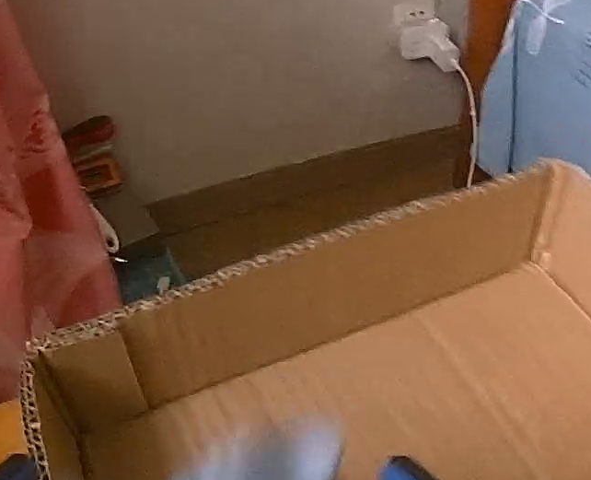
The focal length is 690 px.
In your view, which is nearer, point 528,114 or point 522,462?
point 522,462

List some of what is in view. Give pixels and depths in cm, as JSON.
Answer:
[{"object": "cardboard box", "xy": [495, 332], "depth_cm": 30.9}]

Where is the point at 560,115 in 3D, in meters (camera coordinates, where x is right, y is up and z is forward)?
(0.364, 0.174, 0.884)

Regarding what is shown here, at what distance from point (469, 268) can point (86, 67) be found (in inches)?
31.05

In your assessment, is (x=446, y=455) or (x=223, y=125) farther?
(x=223, y=125)

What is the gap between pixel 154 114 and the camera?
1.049m

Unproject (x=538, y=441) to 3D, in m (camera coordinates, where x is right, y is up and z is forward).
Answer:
(0.103, -0.081, 0.265)

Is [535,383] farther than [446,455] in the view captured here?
Yes

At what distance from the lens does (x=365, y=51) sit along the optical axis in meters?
1.130

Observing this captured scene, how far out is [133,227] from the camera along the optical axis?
915mm

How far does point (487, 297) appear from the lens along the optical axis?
32.5 cm

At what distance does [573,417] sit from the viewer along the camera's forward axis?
0.272m

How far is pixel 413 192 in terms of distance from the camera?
4.203ft

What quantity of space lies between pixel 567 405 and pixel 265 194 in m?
0.971

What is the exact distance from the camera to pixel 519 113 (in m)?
0.974

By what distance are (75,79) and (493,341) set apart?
2.695 feet

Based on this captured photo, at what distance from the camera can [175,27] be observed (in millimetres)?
972
